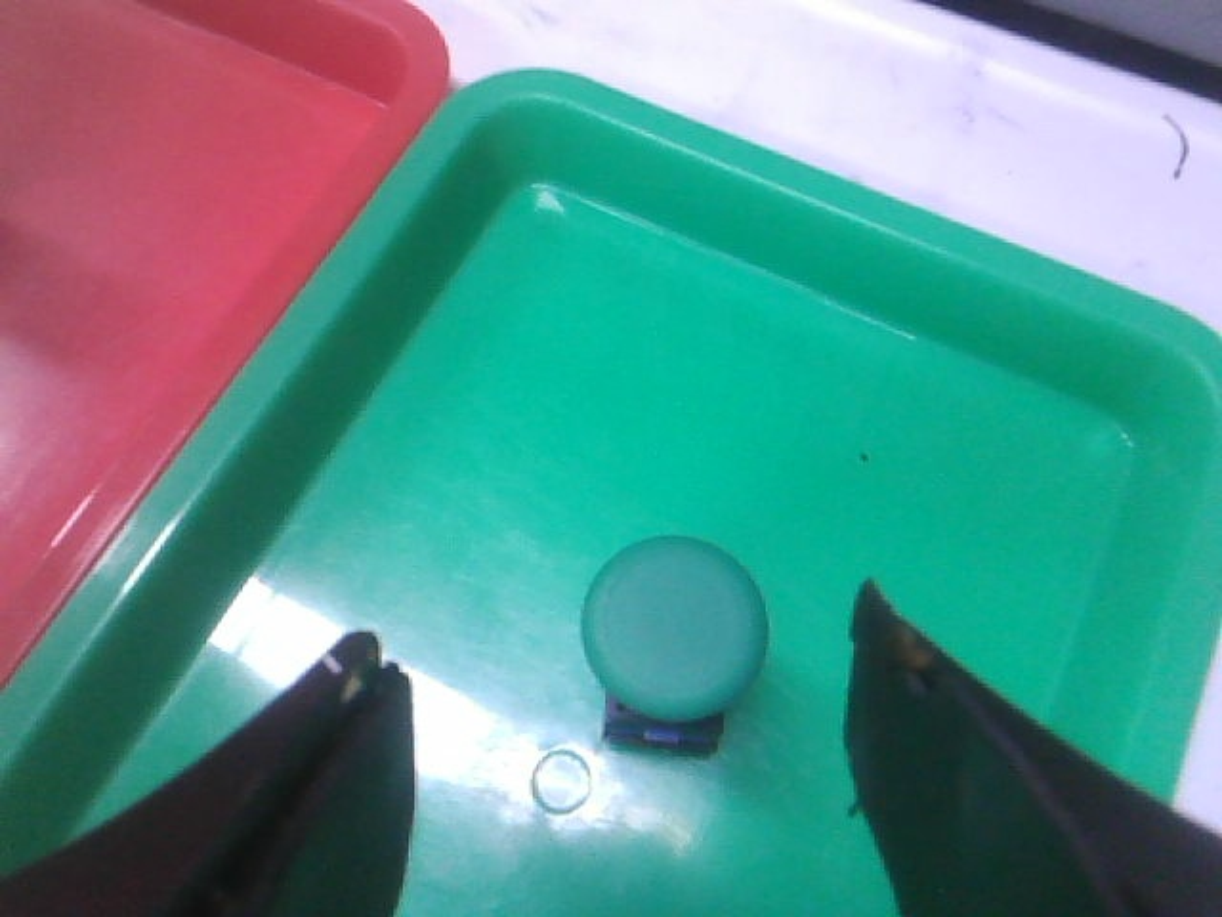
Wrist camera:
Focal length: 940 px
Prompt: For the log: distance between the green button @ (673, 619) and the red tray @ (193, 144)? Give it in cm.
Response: 25.4 centimetres

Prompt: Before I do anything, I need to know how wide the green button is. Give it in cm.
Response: 3.7 centimetres

